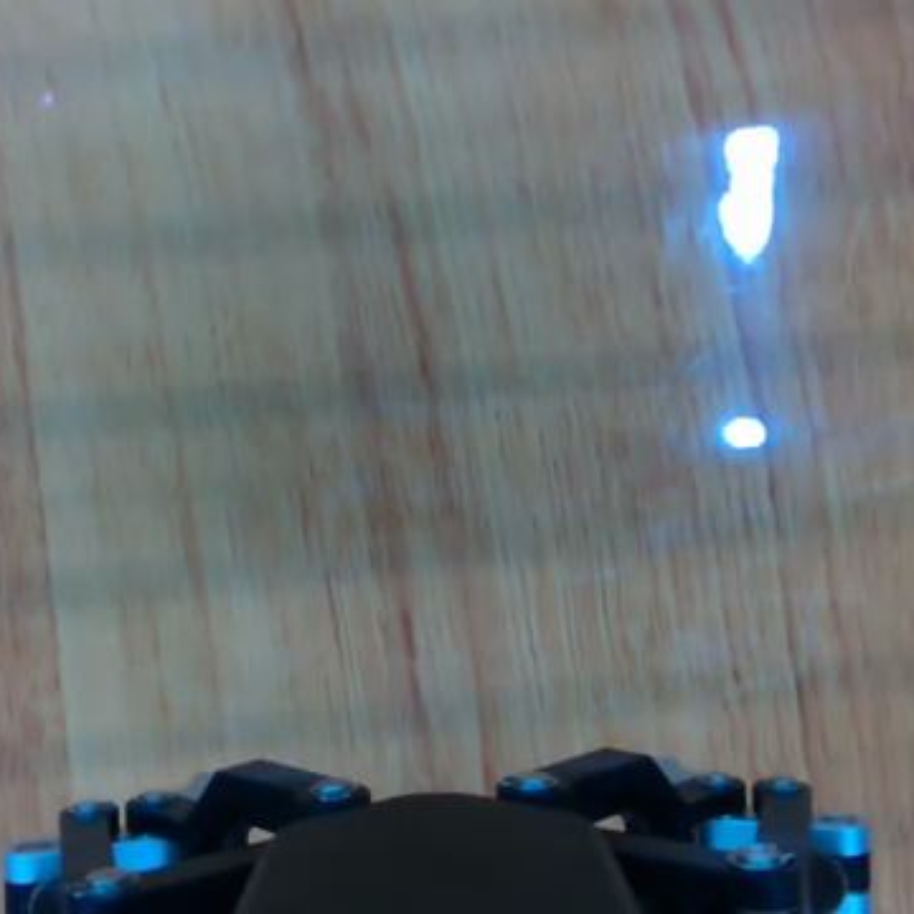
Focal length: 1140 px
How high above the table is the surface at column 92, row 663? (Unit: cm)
0.0 centimeters
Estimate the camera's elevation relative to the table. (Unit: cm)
27.6 centimeters
